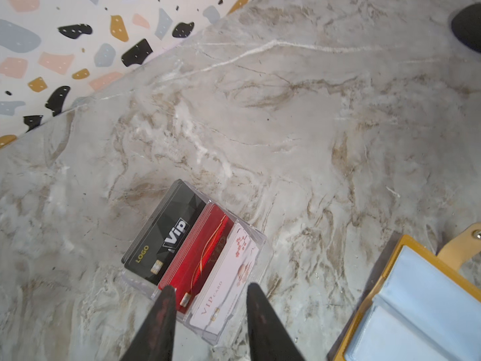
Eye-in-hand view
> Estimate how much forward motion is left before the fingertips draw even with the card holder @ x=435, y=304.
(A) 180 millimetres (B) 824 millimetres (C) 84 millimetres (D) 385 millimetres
C
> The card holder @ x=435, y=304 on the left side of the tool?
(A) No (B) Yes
A
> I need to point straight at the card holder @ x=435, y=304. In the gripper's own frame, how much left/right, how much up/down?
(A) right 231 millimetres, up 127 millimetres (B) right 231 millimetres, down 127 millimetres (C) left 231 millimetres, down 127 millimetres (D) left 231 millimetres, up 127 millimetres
B
